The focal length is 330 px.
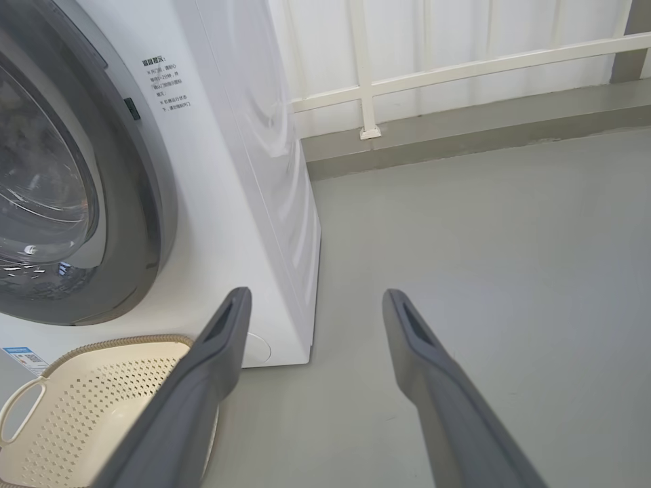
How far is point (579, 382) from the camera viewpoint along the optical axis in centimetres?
43.4

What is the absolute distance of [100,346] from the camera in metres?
0.51

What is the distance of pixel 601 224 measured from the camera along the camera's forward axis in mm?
657

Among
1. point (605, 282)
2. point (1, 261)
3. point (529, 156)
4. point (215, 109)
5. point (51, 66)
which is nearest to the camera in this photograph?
point (51, 66)

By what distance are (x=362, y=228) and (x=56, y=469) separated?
0.71m

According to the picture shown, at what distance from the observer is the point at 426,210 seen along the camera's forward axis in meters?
0.81

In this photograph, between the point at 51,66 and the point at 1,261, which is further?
the point at 1,261

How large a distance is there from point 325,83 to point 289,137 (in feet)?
1.69

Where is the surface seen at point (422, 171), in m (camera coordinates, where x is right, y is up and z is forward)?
(0.275, 0.206, 0.968)

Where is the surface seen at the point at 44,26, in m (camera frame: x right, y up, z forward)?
(-0.204, 0.159, 0.221)

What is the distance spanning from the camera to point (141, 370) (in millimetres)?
527

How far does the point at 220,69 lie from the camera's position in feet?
1.05

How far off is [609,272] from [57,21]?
2.548ft

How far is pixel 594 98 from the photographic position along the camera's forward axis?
3.128ft

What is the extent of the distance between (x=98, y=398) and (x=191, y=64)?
562 millimetres

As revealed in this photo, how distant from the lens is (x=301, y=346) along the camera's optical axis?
1.634 feet

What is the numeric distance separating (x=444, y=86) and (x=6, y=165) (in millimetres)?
1070

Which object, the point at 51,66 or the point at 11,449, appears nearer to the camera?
the point at 51,66

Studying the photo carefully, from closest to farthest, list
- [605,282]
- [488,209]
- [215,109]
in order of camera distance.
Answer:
[215,109] → [605,282] → [488,209]

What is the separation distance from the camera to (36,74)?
24.7 cm

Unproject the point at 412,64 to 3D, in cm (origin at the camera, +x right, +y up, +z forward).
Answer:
(25.1, 52.0, 96.8)

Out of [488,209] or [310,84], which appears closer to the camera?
[488,209]

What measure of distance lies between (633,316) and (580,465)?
249 mm
